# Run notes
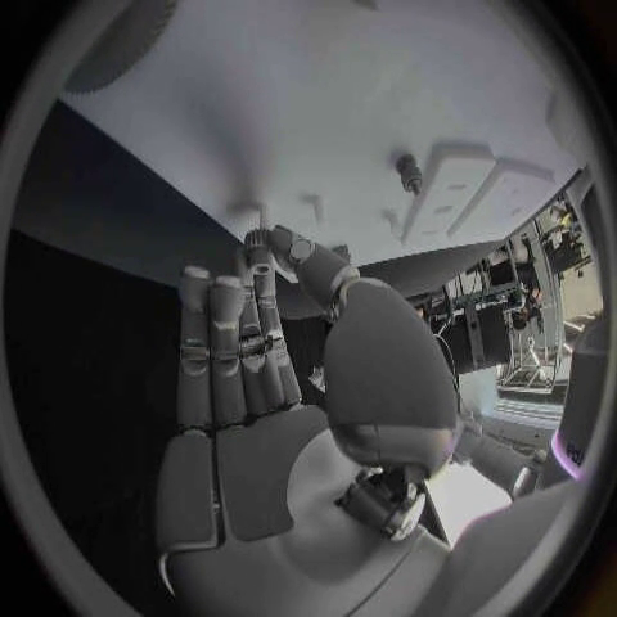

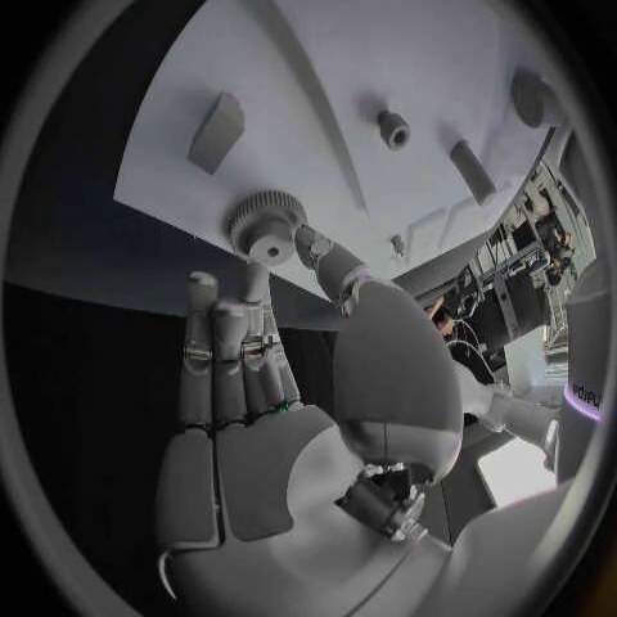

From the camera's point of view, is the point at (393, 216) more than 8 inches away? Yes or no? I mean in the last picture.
no
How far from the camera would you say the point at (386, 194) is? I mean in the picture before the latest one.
4.5 inches
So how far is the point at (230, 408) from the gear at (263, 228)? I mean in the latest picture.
3.4 inches
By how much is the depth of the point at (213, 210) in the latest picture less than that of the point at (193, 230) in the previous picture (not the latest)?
1.1 inches
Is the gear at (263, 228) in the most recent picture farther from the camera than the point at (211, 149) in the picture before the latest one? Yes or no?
yes
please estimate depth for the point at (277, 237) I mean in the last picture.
4.4 inches
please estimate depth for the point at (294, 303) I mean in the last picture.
12.3 inches
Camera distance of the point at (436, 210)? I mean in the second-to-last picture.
4.8 inches
